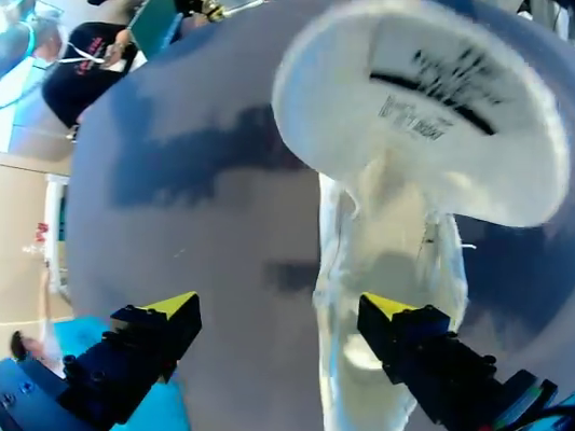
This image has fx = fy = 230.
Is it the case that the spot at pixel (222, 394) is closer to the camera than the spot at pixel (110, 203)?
yes
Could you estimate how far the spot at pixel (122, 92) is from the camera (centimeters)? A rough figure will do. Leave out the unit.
39
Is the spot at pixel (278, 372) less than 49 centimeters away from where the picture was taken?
yes
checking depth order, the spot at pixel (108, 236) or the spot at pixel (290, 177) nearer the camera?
spot at pixel (290, 177)
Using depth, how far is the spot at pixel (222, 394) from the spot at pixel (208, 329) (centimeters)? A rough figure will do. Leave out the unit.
11
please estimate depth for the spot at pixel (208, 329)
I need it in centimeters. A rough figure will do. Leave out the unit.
24
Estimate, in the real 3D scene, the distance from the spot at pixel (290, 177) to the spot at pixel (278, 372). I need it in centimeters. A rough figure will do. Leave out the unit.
21
